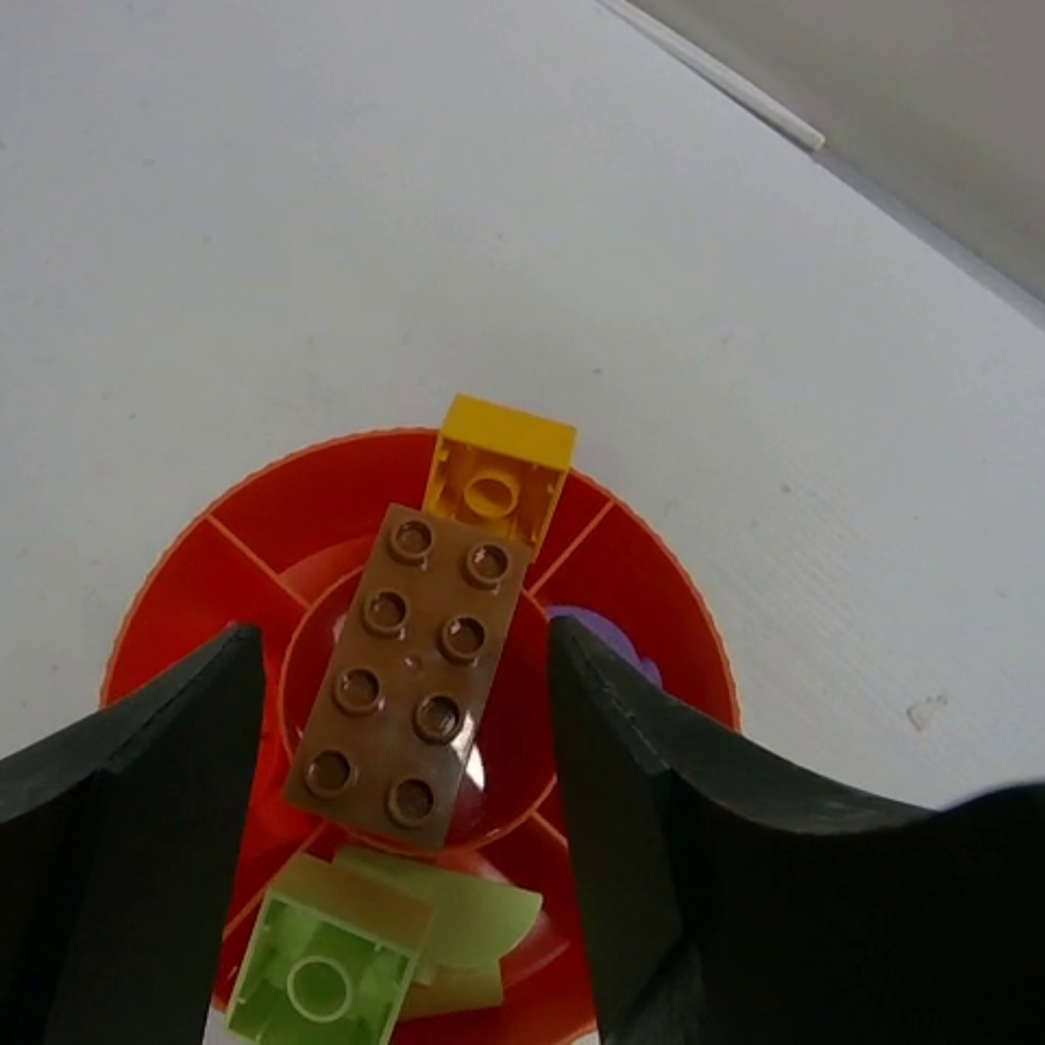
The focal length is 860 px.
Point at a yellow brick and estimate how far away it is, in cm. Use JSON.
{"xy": [501, 458], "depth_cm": 20.6}
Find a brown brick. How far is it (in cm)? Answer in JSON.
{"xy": [410, 665], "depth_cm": 16.2}
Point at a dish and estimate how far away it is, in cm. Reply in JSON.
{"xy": [181, 599], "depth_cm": 21.7}
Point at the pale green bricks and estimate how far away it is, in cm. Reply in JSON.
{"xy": [323, 969], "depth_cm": 16.5}
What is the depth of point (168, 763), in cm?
9.7
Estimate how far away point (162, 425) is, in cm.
32.8
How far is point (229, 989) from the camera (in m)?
0.17
